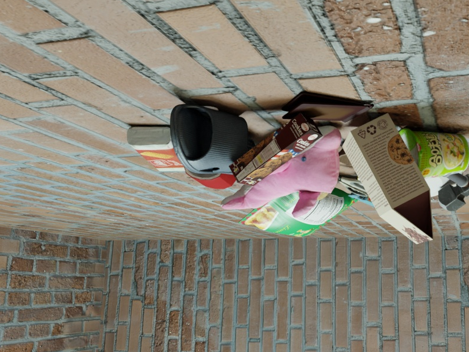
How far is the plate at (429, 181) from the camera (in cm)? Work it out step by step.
Edges: (349, 188), (468, 180)
Physical size ≈ 26.3 cm
Apparent size = sqrt((468 - 349)^2 + (188 - 180)^2) = 119 px
Focal length ≈ 540 px
Distance from the camera = focal length * physical size / apparent size = 540 * 26.3 / 119 = 119.3 cm
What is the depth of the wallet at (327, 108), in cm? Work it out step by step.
Edges: (284, 104), (370, 109)
Physical size ≈ 13.0 cm
Apparent size = sqrt((370 - 284)^2 + (109 - 104)^2) = 86 px
Distance from the camera = focal length * physical size / apparent size = 540 * 13.0 / 86 = 81.6 cm
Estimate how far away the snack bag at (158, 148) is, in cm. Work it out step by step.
Edges: (128, 128), (183, 170)
Physical size ≈ 13.3 cm
Apparent size = sqrt((183 - 128)^2 + (170 - 128)^2) = 69 px
Distance from the camera = focal length * physical size / apparent size = 540 * 13.3 / 69 = 104.1 cm
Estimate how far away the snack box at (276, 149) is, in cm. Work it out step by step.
Edges: (235, 181), (314, 123)
Physical size ≈ 15.0 cm
Apparent size = sqrt((314 - 235)^2 + (181 - 123)^2) = 98 px
Distance from the camera = focal length * physical size / apparent size = 540 * 15.0 / 98 = 82.7 cm
